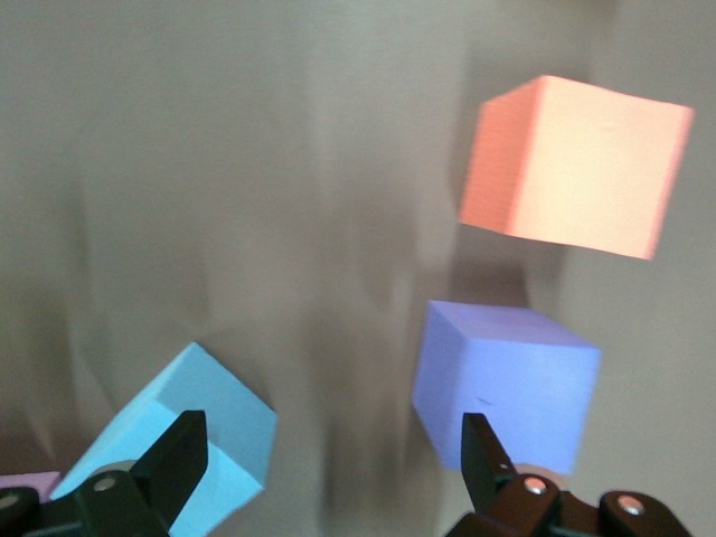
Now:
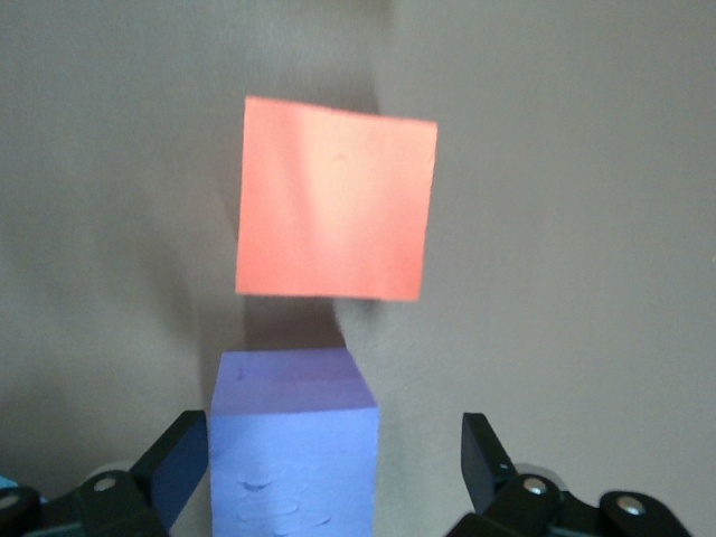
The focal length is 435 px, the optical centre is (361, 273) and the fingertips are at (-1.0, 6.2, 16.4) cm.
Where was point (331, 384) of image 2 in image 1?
[544, 331]
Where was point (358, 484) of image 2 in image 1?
[570, 415]
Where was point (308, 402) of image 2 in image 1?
[536, 337]
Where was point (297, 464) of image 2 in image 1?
[524, 389]
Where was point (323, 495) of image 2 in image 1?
[541, 419]
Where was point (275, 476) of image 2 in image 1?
[506, 396]
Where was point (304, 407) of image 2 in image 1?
[536, 341]
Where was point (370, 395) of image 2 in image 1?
[585, 341]
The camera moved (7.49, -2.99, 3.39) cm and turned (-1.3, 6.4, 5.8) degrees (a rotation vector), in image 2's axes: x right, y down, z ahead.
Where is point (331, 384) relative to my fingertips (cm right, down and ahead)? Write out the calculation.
Same point in image 1: (544, 331)
Lens distortion: small
Corrected for the turn = (544, 331) rotated by (1.3, -6.4, -5.8) degrees = (493, 303)
Parallax in x = 493 - 331 = 162 px
Pixels from centre = 493 - 361 = 132 px
Depth = (focal length * move right - pixels from centre * move ahead) / parallax = (435 * 7.49 - 132 * 3.39) / 162 = (3258.15 - 447.48) / 162 = 2810.67 / 162 = 17.3 cm
Right of the camera = (x - centre x) * depth / focal length = (331 - 361) * 17.3 / 435 = -1.2 cm
Down from the camera = (y - centre y) * depth / focal length = (384 - 273) * 17.3 / 435 = 4.4 cm
Offset = (right, down, depth) - fingertips = (-1.2, 4.4, 17.3) - (-1.0, 6.2, 16.4) = (-0.2, -1.8, 0.9) cm
If I closed now, would that point be between the fingertips? maybe
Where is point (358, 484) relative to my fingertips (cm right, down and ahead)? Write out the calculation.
Same point in image 1: (570, 415)
Lens distortion: small
Corrected for the turn = (570, 415) rotated by (1.3, -6.4, -5.8) degrees = (524, 380)
Parallax in x = 524 - 358 = 166 px
Pixels from centre = 524 - 361 = 163 px
Depth = (focal length * move right - pixels from centre * move ahead) / parallax = (435 * 7.49 - 163 * 3.39) / 166 = (3258.15 - 552.57) / 166 = 2705.58 / 166 = 16.3 cm
Right of the camera = (x - centre x) * depth / focal length = (358 - 361) * 16.3 / 435 = -0.1 cm
Down from the camera = (y - centre y) * depth / focal length = (484 - 273) * 16.3 / 435 = 7.9 cm
Offset = (right, down, depth) - fingertips = (-0.1, 7.9, 16.3) - (-1.0, 6.2, 16.4) = (0.9, 1.7, -0.1) cm
If I closed now, would that point be between the fingertips? maybe
